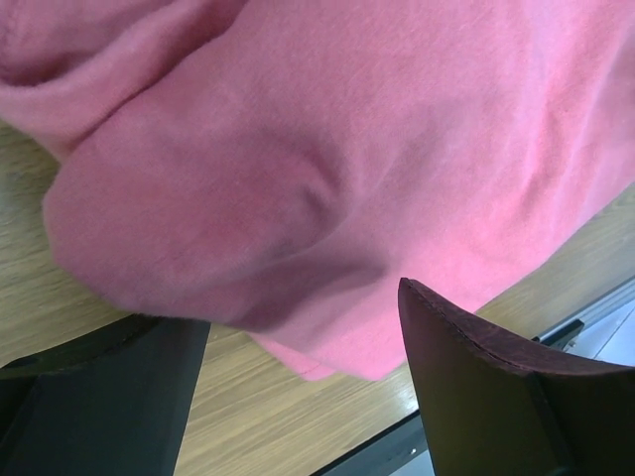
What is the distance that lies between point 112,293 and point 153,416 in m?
0.033

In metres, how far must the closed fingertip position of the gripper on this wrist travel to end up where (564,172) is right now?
0.115

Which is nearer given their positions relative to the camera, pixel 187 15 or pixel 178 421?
pixel 187 15

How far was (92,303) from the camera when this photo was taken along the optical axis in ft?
0.428

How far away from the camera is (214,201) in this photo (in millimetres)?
94

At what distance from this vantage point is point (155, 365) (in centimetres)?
9.8

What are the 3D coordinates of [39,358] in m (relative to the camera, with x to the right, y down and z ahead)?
(-0.056, 0.023, 0.076)

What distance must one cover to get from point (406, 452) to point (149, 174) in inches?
18.49

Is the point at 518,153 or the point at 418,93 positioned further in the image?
the point at 518,153

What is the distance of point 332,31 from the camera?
8.6 cm

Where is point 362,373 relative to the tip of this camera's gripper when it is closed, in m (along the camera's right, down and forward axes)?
(0.027, 0.047, 0.040)

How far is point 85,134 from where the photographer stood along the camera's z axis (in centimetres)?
8.3

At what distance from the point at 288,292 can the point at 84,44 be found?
86mm

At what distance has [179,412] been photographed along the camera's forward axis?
0.113 meters

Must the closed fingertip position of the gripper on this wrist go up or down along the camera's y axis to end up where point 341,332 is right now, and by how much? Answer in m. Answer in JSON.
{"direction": "down", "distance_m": 0.020}

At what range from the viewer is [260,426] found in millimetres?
241

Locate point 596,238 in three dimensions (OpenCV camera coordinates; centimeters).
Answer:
(25.7, -0.5, 35.7)

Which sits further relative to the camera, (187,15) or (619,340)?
(619,340)

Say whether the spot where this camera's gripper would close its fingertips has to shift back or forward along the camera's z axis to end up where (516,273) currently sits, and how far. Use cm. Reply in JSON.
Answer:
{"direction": "forward", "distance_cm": 3.9}

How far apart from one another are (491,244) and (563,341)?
17.15 inches

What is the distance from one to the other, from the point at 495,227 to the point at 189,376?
5.18 inches

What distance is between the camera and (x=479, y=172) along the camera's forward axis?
5.36 inches

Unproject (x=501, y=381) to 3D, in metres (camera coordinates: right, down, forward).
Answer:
(0.031, 0.024, 0.066)

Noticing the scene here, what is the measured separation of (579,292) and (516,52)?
1.370 feet

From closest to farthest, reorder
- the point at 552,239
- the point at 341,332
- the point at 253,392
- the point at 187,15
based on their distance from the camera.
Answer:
the point at 187,15
the point at 341,332
the point at 552,239
the point at 253,392

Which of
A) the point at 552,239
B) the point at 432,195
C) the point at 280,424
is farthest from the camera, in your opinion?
the point at 280,424

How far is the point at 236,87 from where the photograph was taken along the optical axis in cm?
8.4
